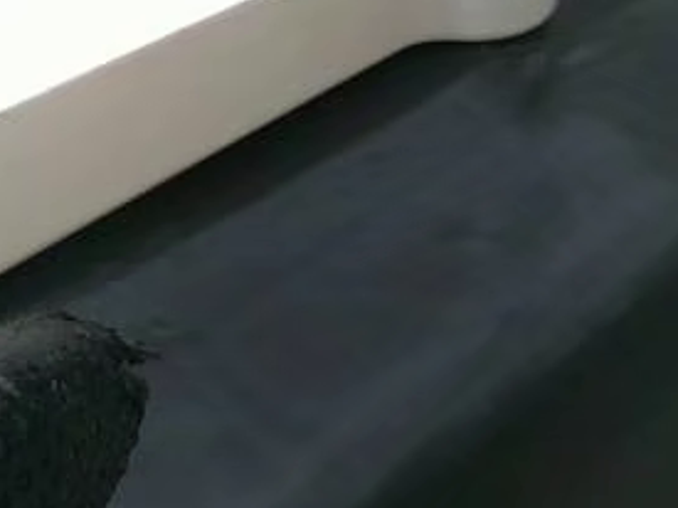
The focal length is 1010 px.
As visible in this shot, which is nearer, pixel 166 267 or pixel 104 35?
pixel 166 267

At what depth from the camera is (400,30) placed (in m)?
0.281

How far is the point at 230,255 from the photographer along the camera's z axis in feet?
0.753

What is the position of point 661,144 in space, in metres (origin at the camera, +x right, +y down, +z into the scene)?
(0.086, -0.029, 0.264)

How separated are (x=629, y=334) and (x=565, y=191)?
0.042 meters

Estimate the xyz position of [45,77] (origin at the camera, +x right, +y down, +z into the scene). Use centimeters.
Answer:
(-6.3, -3.8, 21.5)

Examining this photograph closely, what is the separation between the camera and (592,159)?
25.8 centimetres

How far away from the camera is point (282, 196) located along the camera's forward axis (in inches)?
9.66

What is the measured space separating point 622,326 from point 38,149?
134mm

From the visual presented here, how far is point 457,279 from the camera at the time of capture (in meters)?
0.224

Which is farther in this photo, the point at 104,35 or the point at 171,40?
the point at 104,35

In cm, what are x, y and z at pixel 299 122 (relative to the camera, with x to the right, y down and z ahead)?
(-1.0, -3.5, 27.0)

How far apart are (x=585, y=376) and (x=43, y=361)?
15.5 cm

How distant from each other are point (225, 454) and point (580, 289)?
0.089 m

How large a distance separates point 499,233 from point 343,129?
0.056 metres

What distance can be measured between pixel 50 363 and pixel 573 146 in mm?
201

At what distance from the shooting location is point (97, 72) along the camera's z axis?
0.219m

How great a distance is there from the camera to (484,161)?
25.6 centimetres

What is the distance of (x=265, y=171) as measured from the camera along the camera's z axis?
0.253 metres

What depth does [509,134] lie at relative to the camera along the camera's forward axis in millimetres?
266
